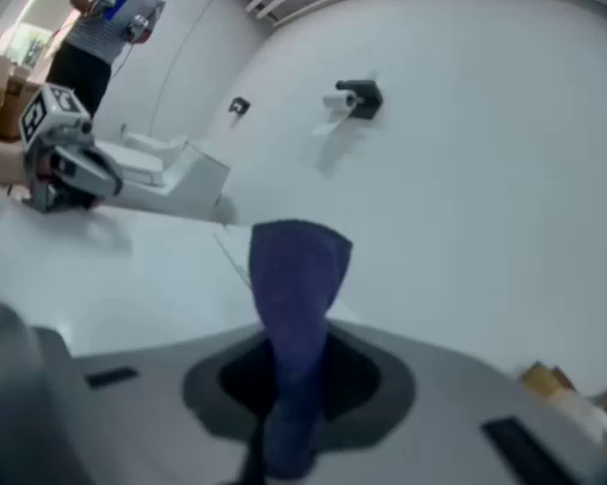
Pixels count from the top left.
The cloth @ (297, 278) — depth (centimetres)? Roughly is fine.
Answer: Estimated at 9 cm.
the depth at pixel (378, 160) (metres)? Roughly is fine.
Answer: Close to 0.49 m.
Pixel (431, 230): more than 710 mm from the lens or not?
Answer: No.
